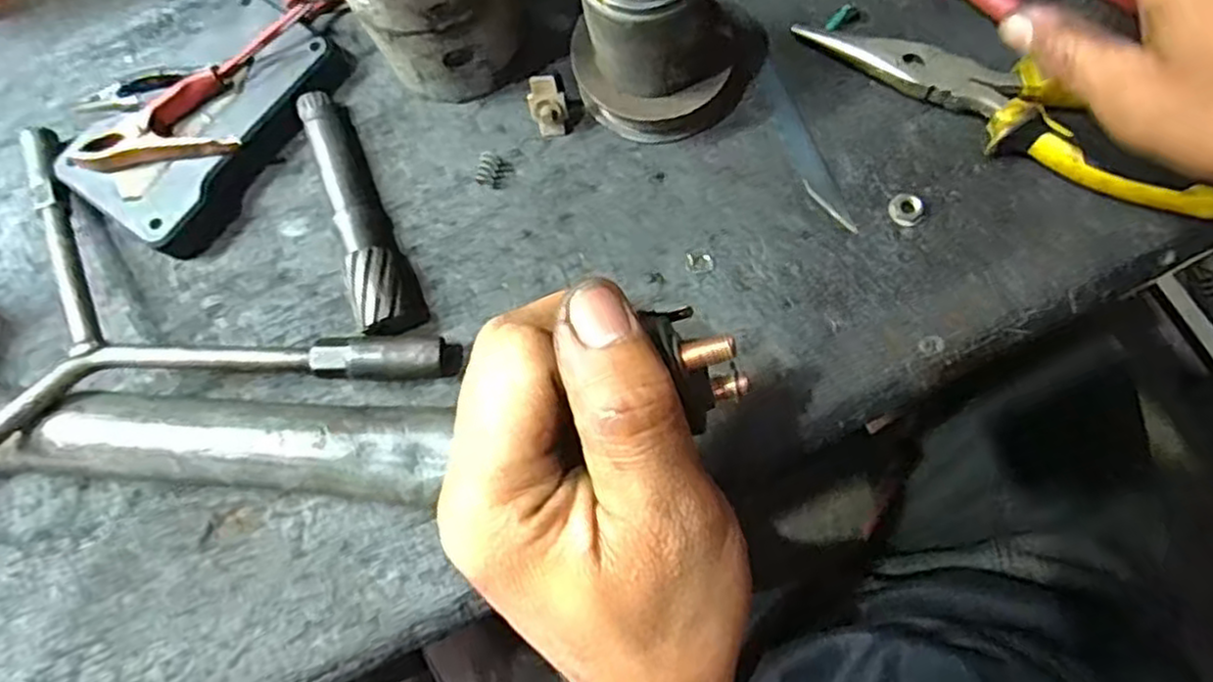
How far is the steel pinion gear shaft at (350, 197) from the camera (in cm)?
32.4
